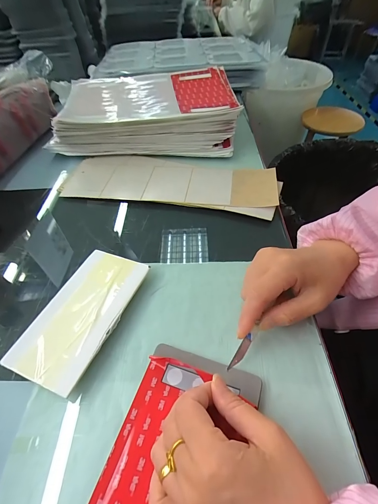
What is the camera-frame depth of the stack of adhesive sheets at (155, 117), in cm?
52.5
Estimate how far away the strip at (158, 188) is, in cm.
42.5
